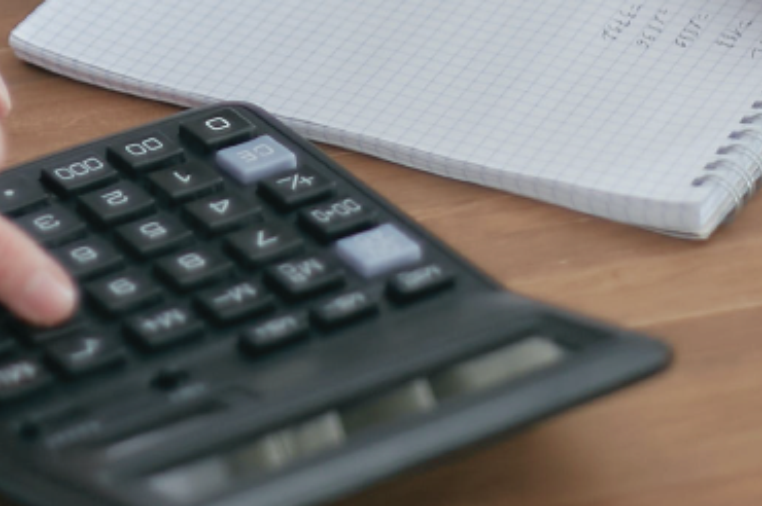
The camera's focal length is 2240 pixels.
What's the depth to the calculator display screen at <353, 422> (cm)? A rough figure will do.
approx. 57 centimeters
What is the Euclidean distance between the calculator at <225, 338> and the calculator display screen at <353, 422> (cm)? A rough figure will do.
approx. 4 centimeters
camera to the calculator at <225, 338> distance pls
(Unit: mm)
approx. 592 millimeters
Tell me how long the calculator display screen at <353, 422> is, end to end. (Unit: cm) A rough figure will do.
approx. 11 centimeters
